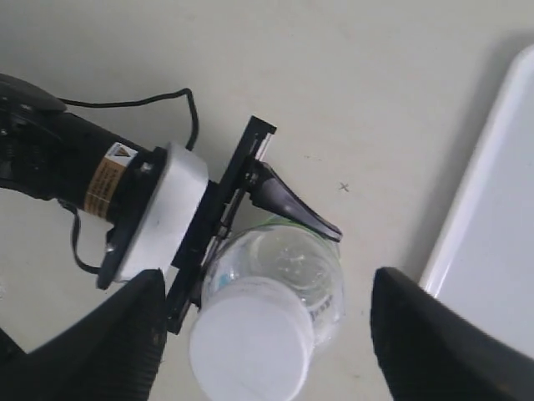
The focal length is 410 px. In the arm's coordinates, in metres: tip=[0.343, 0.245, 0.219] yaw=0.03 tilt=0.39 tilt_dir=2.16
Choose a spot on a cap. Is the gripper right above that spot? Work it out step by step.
Cap: at (251, 339)
Spot straight below the gripper: (279, 285)
Error right in the picture ≈ -0.006 m
Error up in the picture ≈ -0.014 m
Picture right, in the arm's axes = (cos(yaw), sin(yaw)) = (cos(0.03), sin(0.03)) = (1.000, 0.030)
Picture up, in the arm's axes = (-sin(yaw), cos(yaw)) = (-0.030, 1.000)
Move = error right * picture right + error up * picture up = -0.006 * (1.000, 0.030) + (-0.014) * (-0.030, 1.000) = (-0.006, -0.014) m
Goal = tip + move = (0.343, 0.245) + (-0.006, -0.014) = (0.337, 0.231) m
Distance to move = sqrt((-0.006)^2 + (-0.014)^2) = 0.015 m
Lined up (within 0.02 m)? 0.015 < 0.02, so yes
